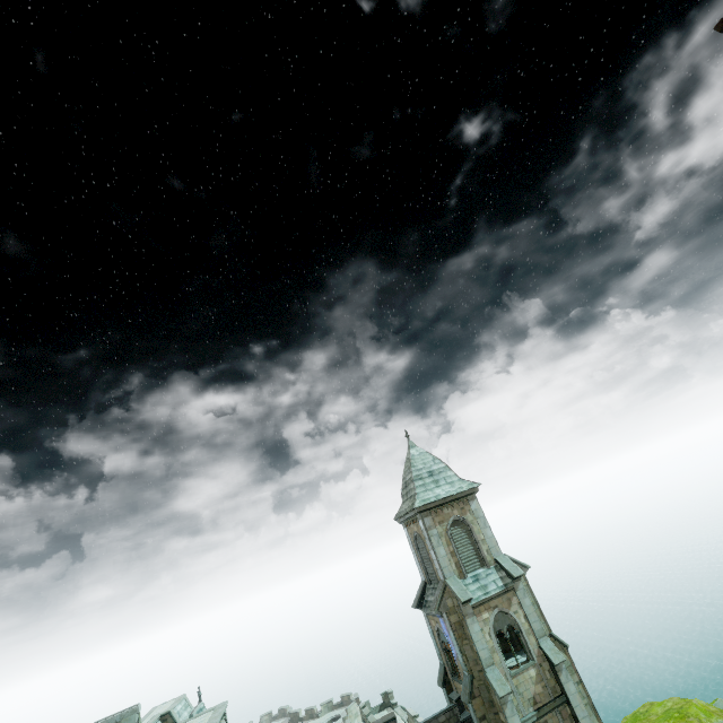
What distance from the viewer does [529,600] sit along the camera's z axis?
79.3 ft

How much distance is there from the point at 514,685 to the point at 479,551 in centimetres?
721

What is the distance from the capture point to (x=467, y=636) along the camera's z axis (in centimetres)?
2302

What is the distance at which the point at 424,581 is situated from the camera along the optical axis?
2811cm

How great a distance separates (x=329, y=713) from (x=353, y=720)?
842 centimetres

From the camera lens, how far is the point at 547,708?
69.4 feet

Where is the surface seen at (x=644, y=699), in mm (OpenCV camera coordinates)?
(62087, 74232, 79312)

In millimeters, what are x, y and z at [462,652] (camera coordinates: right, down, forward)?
(6363, 18307, 22750)

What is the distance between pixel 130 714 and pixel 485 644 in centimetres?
2019

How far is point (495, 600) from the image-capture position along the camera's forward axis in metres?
23.9

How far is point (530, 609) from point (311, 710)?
60.3m

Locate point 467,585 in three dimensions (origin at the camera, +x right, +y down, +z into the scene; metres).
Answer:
(7.12, 15.12, 24.38)

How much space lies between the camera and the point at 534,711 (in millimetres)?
21094

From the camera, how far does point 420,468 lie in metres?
29.4

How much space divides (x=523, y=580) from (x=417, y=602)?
791 cm

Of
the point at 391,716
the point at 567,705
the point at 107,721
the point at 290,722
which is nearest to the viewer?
the point at 107,721

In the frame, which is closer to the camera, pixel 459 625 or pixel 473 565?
pixel 459 625

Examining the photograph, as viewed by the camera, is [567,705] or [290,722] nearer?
[567,705]

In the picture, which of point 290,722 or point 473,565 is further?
point 290,722

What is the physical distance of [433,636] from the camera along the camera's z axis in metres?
26.4

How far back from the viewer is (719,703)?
20031 mm

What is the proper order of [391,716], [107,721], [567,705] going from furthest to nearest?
[391,716], [567,705], [107,721]

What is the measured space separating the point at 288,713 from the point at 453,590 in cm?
6519
